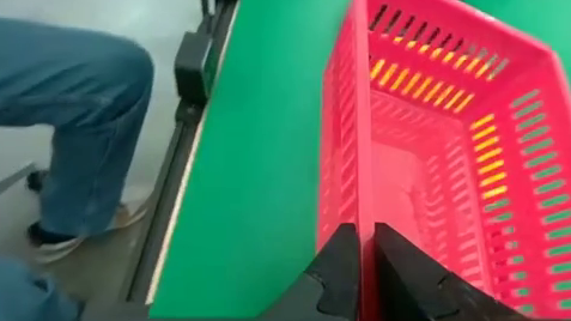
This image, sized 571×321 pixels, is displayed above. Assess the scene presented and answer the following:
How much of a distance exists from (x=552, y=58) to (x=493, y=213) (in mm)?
81

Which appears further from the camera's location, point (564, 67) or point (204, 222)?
point (564, 67)

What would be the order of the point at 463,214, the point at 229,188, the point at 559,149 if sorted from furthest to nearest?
the point at 229,188
the point at 463,214
the point at 559,149

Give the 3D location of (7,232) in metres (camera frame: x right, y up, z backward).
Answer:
(-0.701, -0.185, -1.041)

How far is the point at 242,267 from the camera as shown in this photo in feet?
1.014

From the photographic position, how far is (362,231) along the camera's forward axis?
0.096 meters

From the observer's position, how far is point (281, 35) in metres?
0.444

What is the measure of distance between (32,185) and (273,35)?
921 millimetres

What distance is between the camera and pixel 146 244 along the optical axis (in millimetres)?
314

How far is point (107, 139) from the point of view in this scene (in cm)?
74.8

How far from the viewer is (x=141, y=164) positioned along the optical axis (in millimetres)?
1199

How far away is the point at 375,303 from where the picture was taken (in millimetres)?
89

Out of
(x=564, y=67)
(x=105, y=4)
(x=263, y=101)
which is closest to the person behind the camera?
(x=263, y=101)

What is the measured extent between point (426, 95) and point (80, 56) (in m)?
0.603

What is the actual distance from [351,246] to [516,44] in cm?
15.4

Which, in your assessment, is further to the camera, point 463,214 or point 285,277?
point 285,277

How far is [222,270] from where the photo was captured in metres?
0.306

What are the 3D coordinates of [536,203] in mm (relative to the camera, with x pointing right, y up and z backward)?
(117, -20, -167)

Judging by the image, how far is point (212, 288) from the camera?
0.979 ft

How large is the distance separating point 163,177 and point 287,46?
0.202 metres

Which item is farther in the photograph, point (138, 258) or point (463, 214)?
point (138, 258)

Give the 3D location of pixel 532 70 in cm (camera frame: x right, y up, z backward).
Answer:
(12.5, 4.6, -18.4)

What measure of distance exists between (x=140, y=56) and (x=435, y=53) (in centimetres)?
63.1
